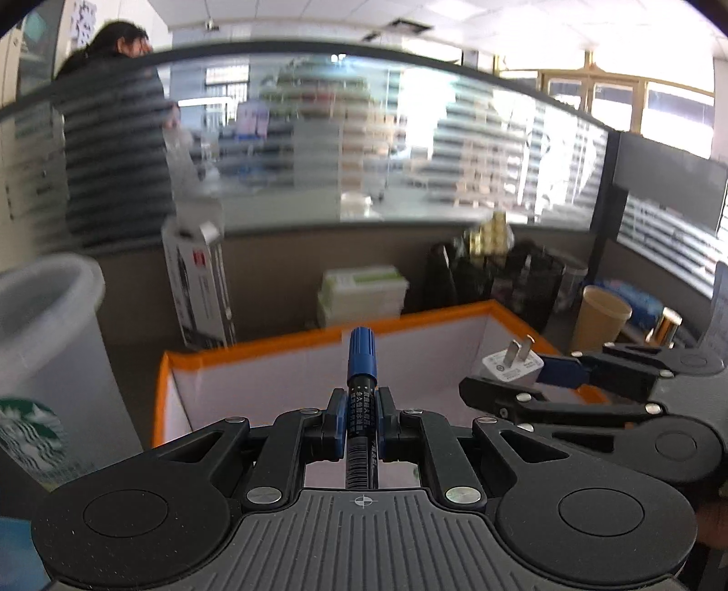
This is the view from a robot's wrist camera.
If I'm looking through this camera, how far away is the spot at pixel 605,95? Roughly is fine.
About 270 cm

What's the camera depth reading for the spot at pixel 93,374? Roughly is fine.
About 17 cm

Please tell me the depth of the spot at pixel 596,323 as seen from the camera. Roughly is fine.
About 36 cm

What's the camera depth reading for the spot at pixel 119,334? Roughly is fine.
About 36 cm

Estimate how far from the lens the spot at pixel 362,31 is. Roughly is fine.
About 354 cm

